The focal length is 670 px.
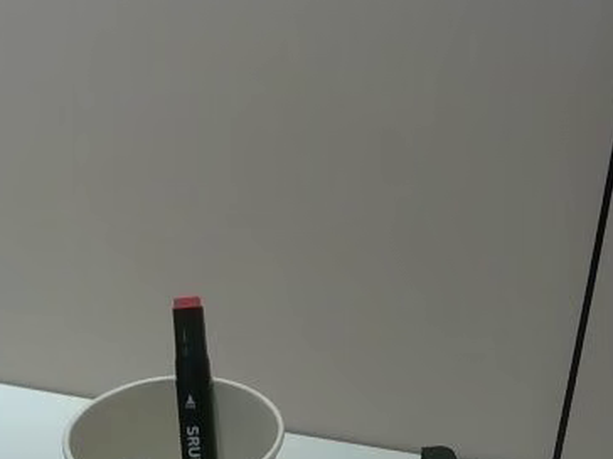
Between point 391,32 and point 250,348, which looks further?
point 250,348

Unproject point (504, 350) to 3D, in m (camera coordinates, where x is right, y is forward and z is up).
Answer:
(0.118, 0.398, -0.073)

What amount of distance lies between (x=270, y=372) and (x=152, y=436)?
158 millimetres

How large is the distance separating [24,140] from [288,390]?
244 millimetres

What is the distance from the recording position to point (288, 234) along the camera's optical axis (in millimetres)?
411

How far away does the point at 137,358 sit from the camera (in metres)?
0.464

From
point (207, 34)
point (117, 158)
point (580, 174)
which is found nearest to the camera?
point (580, 174)

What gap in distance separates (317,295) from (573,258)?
0.490 feet

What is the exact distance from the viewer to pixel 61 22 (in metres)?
0.409

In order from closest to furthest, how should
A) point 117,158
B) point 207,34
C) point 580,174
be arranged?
1. point 580,174
2. point 207,34
3. point 117,158

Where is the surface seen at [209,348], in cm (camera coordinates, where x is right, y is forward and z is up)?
(-6.6, 44.7, -8.2)

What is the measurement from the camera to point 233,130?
402mm

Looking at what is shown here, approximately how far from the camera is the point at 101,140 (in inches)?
16.69

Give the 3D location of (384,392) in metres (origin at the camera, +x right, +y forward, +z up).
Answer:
(0.050, 0.425, -0.106)

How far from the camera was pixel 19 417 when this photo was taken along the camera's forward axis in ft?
1.493

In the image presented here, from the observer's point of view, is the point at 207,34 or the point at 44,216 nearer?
the point at 207,34

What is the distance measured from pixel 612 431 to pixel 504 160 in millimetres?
176

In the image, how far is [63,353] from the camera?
18.84 inches

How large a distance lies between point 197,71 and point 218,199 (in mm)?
77

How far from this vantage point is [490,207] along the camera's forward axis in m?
0.377

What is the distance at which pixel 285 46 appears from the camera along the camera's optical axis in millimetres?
381

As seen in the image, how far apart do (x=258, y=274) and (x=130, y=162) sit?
0.358ft
